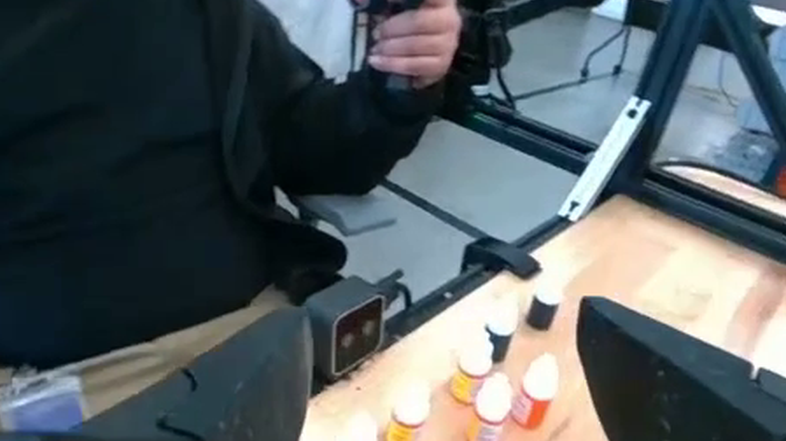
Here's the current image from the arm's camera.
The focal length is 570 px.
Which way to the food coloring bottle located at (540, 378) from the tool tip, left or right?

right

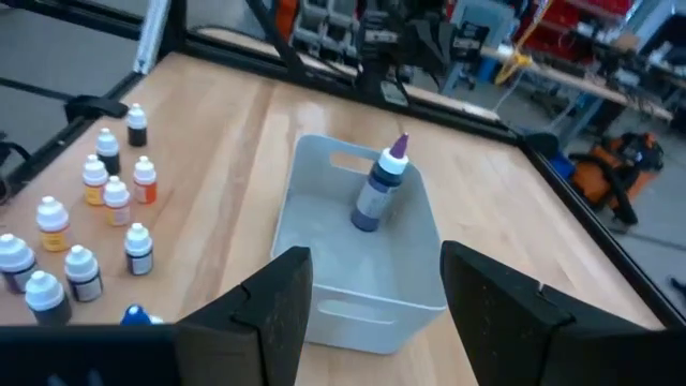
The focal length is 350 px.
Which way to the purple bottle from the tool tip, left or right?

right

